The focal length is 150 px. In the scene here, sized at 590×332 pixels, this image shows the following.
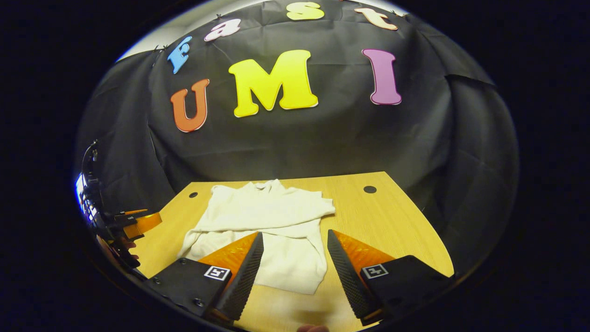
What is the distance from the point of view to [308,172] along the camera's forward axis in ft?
2.29

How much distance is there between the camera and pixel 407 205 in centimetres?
40.6

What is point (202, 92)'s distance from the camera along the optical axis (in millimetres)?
552

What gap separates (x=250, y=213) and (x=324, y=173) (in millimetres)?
396

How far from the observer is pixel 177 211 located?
51.1 cm

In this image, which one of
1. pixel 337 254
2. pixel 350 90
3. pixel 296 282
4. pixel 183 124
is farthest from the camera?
pixel 183 124

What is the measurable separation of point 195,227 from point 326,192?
0.51 meters

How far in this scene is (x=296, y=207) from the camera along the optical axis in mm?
475

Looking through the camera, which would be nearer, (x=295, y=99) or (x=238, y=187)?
(x=295, y=99)

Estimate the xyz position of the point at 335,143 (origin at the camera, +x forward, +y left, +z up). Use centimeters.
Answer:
(61.8, -17.3, 10.9)

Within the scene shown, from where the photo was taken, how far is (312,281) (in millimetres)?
230

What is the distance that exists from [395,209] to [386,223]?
0.09 metres

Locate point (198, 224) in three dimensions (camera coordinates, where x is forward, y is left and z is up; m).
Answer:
(0.395, 0.328, -0.222)

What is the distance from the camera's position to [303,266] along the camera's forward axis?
0.27 m

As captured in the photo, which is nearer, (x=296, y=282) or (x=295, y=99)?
(x=296, y=282)

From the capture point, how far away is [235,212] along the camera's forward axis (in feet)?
1.52

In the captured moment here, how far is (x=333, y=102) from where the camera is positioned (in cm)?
53.2

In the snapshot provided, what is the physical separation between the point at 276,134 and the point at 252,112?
0.488 ft

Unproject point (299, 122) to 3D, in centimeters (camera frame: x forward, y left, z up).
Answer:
(58.7, -2.0, 20.1)

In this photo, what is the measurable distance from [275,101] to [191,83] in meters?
0.50

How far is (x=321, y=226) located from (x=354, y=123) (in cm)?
46.5

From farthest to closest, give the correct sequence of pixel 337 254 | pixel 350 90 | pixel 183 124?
pixel 183 124, pixel 350 90, pixel 337 254

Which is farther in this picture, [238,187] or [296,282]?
[238,187]
